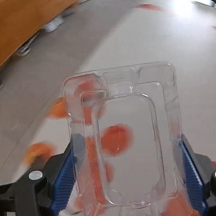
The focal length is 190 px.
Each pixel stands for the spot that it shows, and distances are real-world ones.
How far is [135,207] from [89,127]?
0.052 m

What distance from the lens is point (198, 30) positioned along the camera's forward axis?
0.480 m

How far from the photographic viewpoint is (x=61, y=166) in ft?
0.283

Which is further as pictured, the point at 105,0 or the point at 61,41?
the point at 105,0

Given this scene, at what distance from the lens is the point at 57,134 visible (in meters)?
0.338

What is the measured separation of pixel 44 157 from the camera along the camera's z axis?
1.037ft

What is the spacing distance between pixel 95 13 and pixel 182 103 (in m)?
1.768

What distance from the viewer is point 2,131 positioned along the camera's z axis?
1.150 metres

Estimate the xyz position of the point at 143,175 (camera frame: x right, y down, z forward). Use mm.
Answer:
(18, 36, 95)

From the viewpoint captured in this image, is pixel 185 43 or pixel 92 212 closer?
pixel 92 212

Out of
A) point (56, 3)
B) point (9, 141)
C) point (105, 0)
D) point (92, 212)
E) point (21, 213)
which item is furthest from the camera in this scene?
point (105, 0)

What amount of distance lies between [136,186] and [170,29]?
1.618 ft

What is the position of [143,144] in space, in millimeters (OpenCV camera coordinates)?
(18, 19, 95)

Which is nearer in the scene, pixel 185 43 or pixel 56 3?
pixel 185 43

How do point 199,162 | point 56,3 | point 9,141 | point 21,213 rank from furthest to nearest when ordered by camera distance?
point 56,3 → point 9,141 → point 199,162 → point 21,213

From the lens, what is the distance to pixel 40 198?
0.068 meters

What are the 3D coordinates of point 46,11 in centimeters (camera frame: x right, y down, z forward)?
(-55.7, -82.2, 141.5)

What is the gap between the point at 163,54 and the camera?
42.6 centimetres

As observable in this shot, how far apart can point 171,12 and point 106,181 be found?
59.2cm

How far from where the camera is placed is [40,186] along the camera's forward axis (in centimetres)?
7.2

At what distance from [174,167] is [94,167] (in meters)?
0.043

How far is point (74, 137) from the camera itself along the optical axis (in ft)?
0.328

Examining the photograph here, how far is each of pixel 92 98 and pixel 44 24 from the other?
166.1 centimetres
